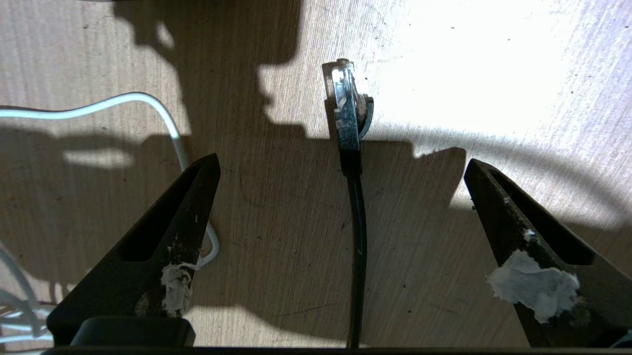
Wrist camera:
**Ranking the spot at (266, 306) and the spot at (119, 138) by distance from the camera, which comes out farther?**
the spot at (266, 306)

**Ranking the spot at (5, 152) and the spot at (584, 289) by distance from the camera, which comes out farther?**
the spot at (5, 152)

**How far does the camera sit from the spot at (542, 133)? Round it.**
about 14 cm

